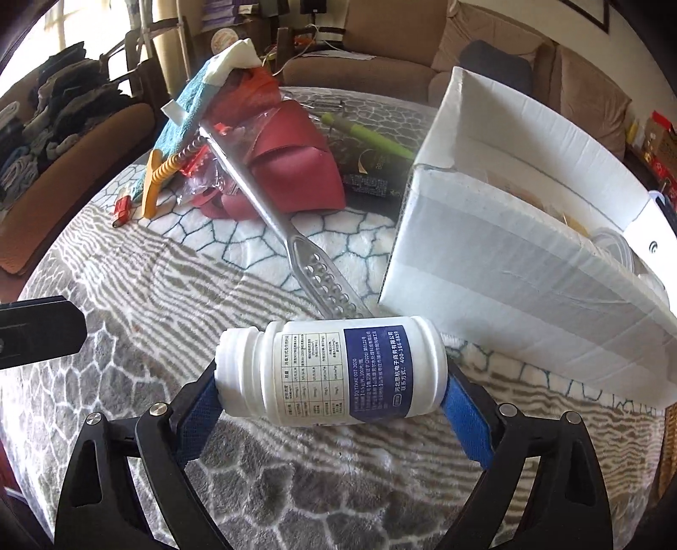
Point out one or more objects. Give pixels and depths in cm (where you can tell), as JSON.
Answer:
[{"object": "bench", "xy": [78, 190]}, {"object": "perforated metal utensil", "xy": [296, 250], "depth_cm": 14.4}, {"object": "white pill bottle", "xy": [332, 372], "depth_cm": 8.9}, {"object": "white cardboard box", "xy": [521, 288], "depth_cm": 8.7}]

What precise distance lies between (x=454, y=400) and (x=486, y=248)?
58 millimetres

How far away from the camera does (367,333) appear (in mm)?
98

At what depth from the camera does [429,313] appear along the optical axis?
0.136m

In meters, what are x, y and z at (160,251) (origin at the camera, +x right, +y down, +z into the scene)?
(-0.144, -0.025, 0.183)

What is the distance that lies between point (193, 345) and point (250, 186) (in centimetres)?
10.4

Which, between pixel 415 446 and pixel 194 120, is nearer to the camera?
pixel 415 446

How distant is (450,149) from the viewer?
79 millimetres

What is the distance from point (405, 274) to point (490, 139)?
0.312 m

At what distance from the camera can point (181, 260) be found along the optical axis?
17.7 centimetres

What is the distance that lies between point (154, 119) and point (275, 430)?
967mm

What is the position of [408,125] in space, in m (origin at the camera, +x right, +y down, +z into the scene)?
(0.114, -0.234, 0.330)

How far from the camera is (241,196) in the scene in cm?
16.8

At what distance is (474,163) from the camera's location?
253mm

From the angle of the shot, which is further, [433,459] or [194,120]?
[194,120]

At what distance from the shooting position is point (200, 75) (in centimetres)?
18.9

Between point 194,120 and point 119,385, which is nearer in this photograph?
point 119,385

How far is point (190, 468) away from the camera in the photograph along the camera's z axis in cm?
9.7
